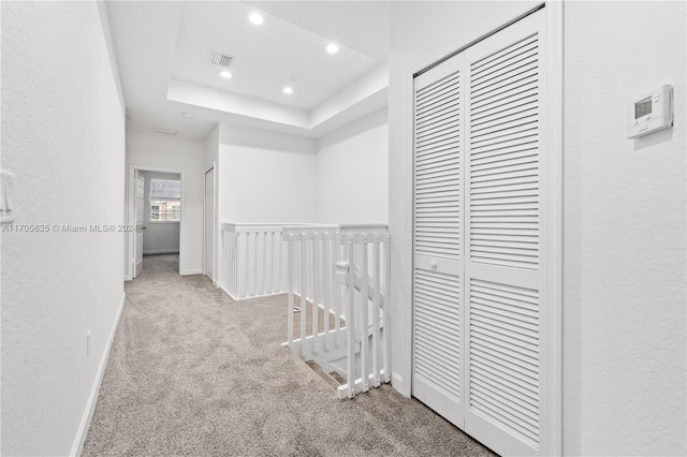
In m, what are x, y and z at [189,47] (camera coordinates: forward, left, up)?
(3.11, 1.55, 1.82)

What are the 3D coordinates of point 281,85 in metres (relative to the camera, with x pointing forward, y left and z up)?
(3.99, 0.80, 1.85)

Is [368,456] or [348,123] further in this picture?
[348,123]

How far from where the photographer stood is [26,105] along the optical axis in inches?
33.7

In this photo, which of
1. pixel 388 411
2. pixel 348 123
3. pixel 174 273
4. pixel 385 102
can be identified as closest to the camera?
pixel 388 411

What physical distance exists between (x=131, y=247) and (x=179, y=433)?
4491 millimetres

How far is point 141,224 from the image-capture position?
18.5ft

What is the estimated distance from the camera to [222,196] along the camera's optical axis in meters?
4.60

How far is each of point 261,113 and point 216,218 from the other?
170cm

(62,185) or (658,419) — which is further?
(62,185)

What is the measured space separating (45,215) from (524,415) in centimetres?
194

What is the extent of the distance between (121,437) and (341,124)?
425 centimetres

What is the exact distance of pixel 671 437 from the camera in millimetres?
919

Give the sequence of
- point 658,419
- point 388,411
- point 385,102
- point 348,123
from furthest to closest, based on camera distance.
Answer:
point 348,123, point 385,102, point 388,411, point 658,419

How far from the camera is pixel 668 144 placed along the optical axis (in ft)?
2.98

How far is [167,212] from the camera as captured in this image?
8.94 meters

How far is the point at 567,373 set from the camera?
116 cm

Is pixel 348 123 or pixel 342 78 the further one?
pixel 348 123

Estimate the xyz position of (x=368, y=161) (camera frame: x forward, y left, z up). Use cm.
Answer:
(427, -35, 93)

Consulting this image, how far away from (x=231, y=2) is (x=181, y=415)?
9.49ft

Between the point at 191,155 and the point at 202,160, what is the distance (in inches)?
7.7

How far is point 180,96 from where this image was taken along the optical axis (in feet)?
12.6

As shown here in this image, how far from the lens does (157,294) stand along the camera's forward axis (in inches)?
162
